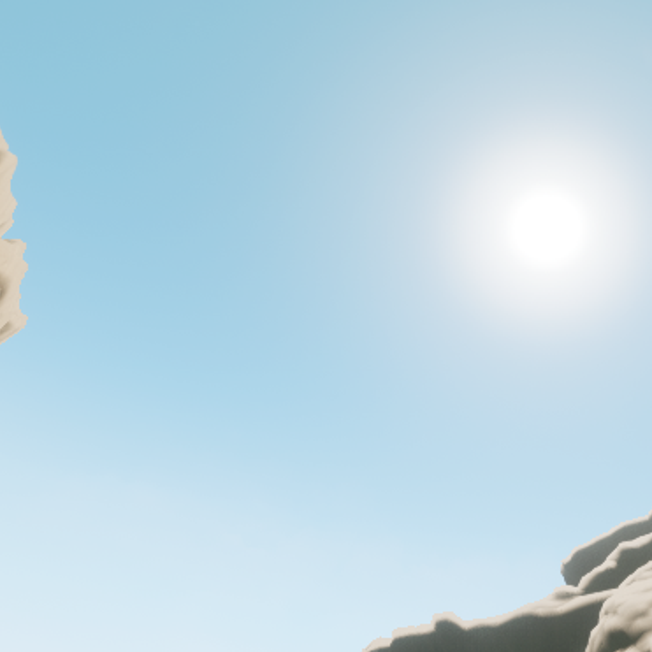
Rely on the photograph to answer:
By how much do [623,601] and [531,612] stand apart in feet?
24.5

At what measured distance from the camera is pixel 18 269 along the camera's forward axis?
110ft

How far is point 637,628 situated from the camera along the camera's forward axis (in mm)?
30591

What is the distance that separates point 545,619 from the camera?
38.3m

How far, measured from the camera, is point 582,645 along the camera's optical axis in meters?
35.8

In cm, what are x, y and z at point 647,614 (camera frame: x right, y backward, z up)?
(1881, -3112, -1671)

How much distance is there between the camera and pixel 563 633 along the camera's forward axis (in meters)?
37.4

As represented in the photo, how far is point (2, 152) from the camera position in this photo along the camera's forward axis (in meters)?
32.7

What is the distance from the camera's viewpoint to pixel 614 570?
4171cm

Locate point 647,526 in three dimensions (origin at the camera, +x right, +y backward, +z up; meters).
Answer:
(30.89, -50.99, -19.08)

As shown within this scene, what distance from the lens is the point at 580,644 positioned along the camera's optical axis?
36242 mm

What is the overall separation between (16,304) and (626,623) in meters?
41.0

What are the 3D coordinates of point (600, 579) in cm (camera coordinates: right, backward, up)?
(2132, -4158, -1945)

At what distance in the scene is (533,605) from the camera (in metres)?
39.9
